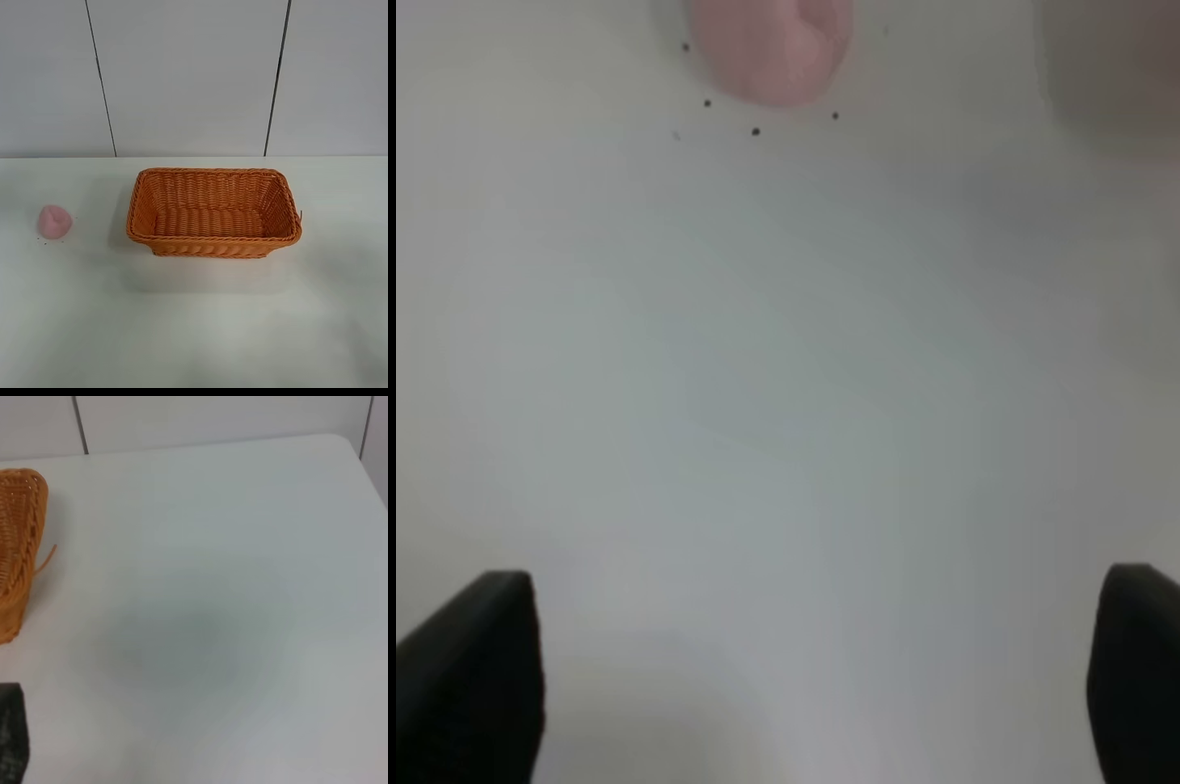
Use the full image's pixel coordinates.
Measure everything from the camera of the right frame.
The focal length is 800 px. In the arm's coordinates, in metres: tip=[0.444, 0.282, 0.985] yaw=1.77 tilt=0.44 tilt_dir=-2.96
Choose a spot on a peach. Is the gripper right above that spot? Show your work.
Peach: at (768, 51)
Going straight down, the gripper lands at: (773, 480)
Error right in the image ~ -0.006 m
Error up in the image ~ 0.202 m
Image right, in the arm's axes = (cos(yaw), sin(yaw)) = (cos(1.77), sin(1.77)) = (-0.198, 0.980)
Image up, in the arm's axes = (-sin(yaw), cos(yaw)) = (-0.980, -0.198)
Move = error right * image right + error up * image up = -0.006 * (-0.198, 0.980) + 0.202 * (-0.980, -0.198) = (-0.197, -0.046) m
Goal = tip + move = (0.444, 0.282) + (-0.197, -0.046) = (0.247, 0.236) m
Length of the move = sqrt((-0.197)**2 + (-0.046)**2) = 0.202 m
Lined up (within 0.02 m)? 0.202 >= 0.02, so no
